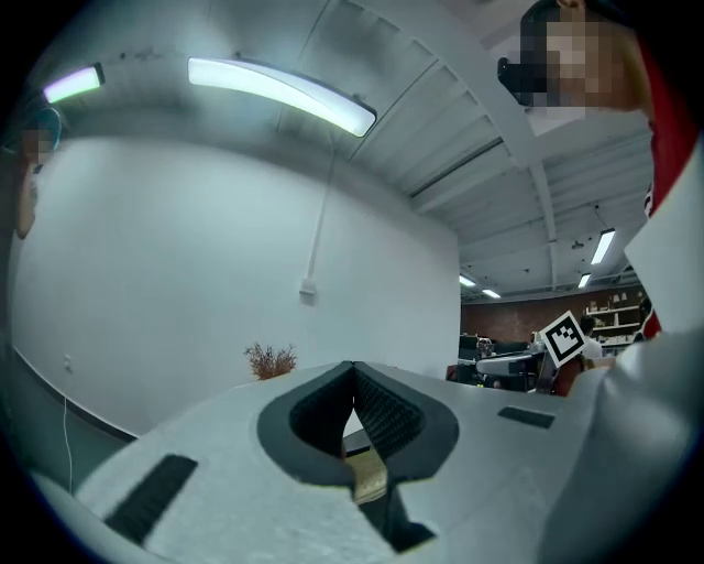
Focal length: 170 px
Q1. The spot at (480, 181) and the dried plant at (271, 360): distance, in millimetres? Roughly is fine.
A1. 2005 millimetres

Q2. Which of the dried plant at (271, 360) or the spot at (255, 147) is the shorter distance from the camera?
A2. the dried plant at (271, 360)

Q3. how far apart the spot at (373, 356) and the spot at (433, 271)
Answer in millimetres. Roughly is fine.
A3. 1169 millimetres

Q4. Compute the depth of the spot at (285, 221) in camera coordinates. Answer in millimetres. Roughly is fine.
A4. 1042 millimetres

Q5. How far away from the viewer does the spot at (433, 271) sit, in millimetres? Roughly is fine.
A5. 1773 millimetres

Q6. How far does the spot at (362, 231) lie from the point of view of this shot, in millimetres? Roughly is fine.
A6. 1347 millimetres

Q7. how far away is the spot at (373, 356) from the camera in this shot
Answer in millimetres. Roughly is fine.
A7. 1233 millimetres

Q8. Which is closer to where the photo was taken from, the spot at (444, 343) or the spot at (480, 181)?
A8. the spot at (480, 181)

